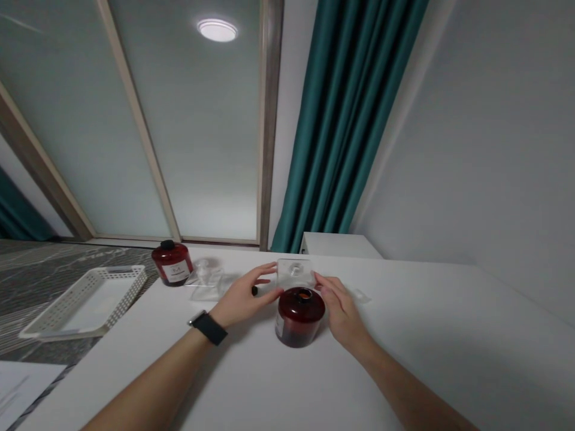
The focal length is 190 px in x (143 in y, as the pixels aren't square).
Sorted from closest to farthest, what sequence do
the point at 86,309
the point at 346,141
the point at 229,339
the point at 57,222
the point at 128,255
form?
the point at 229,339, the point at 86,309, the point at 128,255, the point at 346,141, the point at 57,222

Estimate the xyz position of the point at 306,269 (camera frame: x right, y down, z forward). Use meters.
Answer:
(0.034, 0.135, 0.357)

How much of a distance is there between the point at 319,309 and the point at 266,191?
1.127 meters

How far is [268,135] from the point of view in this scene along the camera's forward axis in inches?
43.25

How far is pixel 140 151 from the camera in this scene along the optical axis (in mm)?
1230

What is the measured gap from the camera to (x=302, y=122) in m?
0.962

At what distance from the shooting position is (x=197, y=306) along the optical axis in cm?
39.4

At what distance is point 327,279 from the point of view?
360 millimetres

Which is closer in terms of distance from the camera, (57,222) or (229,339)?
(229,339)

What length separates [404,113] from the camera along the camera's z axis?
42.77 inches

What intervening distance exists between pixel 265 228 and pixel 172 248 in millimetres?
1125

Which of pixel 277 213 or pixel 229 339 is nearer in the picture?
pixel 229 339

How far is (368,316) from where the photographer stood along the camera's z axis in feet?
1.347

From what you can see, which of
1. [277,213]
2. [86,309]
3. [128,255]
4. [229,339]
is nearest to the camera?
[229,339]

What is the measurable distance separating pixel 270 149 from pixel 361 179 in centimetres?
58.9

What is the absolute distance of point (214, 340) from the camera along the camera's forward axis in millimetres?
271

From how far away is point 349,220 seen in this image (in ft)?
4.329

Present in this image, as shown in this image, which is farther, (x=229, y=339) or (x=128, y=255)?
(x=128, y=255)

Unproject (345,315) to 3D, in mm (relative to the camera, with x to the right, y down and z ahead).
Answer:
(84, 198, 285)

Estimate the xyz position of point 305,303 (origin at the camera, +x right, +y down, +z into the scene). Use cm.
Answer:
(2.7, 18.0, 29.2)

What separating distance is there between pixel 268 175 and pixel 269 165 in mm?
81

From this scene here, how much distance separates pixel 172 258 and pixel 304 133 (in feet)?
3.168

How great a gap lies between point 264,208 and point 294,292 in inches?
45.78
